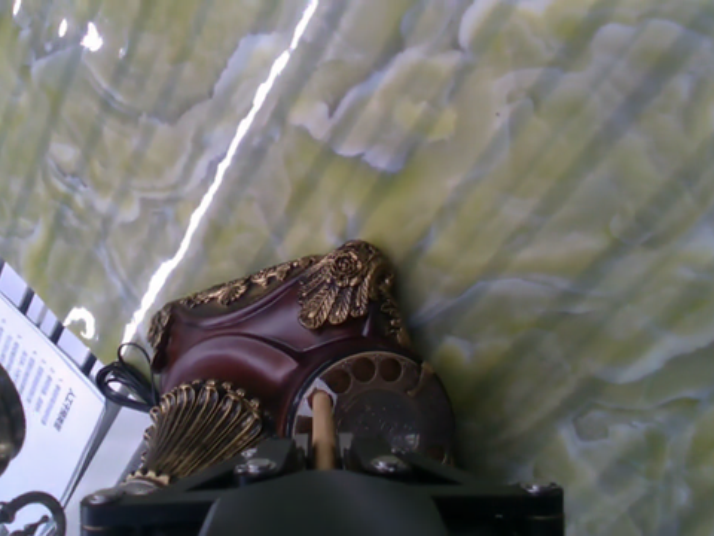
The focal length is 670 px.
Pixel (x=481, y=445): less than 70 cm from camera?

yes

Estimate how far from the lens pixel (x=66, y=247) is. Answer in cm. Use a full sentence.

Looking through the camera, pixel (x=66, y=247) is about 52.0 cm away.

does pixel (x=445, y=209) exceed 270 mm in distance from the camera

yes

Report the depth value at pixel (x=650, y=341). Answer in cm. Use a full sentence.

Along the camera's viewing axis, pixel (x=650, y=341) is 34.7 cm out.

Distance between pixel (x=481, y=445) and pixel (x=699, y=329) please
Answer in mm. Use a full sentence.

Pixel (x=699, y=329) lies at a distance from pixel (x=481, y=445) of about 138 mm.

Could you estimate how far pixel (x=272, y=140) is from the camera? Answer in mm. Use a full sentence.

The camera sees pixel (x=272, y=140) at a depth of 417 mm.

